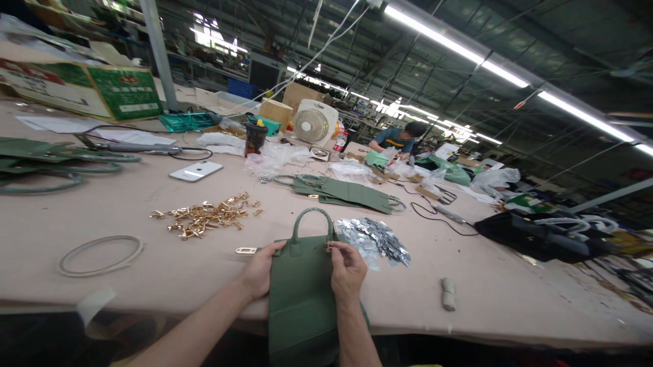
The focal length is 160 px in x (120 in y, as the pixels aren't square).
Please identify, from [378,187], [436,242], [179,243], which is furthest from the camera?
[378,187]

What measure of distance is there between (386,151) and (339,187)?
70.2cm

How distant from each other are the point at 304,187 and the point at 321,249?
0.336 m

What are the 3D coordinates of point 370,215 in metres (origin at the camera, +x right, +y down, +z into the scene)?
(0.165, 0.181, 0.659)

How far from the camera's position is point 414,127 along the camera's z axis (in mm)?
1612

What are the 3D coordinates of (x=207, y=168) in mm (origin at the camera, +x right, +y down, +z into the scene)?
(-441, -66, 574)

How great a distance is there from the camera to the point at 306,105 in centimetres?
103.7

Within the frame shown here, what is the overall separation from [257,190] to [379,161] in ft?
2.665

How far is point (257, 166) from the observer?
66.4cm

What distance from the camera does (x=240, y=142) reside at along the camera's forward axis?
72.9 centimetres

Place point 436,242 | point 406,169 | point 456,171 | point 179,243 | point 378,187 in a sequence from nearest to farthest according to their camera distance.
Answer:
1. point 179,243
2. point 436,242
3. point 378,187
4. point 406,169
5. point 456,171

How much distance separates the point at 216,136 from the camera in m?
0.697

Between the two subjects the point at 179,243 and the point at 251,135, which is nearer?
the point at 179,243

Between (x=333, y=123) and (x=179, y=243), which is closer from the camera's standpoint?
(x=179, y=243)

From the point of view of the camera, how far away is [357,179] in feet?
2.972

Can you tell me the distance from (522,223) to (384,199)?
69.8 centimetres

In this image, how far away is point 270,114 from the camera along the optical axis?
1.078m

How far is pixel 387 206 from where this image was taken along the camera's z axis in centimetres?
74.2

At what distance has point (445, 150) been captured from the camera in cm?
222.2

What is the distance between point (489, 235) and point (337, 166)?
3.112 ft

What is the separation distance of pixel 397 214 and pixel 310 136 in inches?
34.65

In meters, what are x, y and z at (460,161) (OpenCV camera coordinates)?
(1.918, -0.419, 2.338)
